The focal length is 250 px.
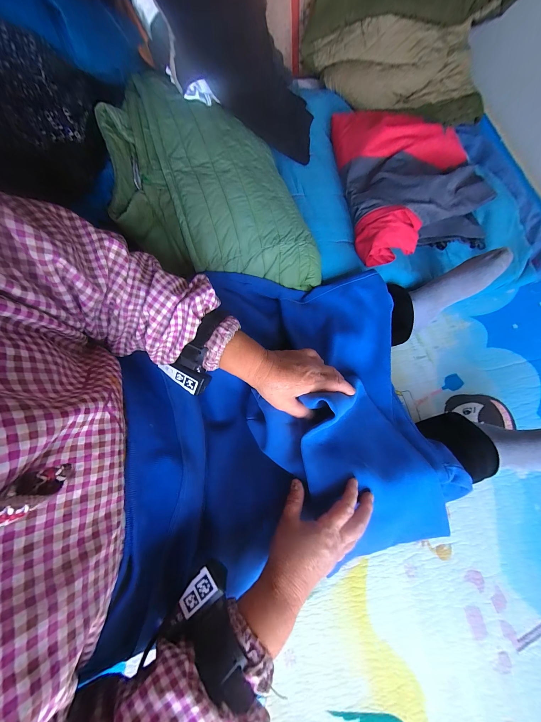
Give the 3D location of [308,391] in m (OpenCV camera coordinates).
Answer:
(0.050, 0.040, 0.320)

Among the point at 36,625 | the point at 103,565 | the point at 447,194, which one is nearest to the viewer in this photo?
the point at 36,625

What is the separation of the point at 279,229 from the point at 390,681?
755 mm

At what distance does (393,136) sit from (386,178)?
0.14 meters

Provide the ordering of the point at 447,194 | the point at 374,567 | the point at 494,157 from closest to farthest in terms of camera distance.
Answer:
the point at 374,567, the point at 447,194, the point at 494,157

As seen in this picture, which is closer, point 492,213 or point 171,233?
point 171,233

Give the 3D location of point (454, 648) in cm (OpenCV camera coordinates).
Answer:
(30.3, 47.4, 40.4)

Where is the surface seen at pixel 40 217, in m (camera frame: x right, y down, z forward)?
(-0.198, -0.123, 0.211)

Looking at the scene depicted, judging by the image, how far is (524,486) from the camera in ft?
1.59

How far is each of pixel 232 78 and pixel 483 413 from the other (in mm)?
842

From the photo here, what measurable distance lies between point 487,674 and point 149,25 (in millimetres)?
1154

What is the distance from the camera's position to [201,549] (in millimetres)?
321

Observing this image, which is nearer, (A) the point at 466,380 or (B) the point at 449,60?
(A) the point at 466,380

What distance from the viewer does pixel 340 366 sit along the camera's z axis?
0.43m

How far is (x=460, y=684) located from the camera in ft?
1.28

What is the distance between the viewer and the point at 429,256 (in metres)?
0.59

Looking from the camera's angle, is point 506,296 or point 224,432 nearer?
point 224,432

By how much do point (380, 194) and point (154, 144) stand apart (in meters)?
0.42

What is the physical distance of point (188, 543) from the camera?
32.2 cm

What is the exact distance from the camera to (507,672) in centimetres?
39.8

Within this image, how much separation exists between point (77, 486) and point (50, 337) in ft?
0.45

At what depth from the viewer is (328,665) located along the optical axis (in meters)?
0.39

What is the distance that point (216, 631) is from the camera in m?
0.23
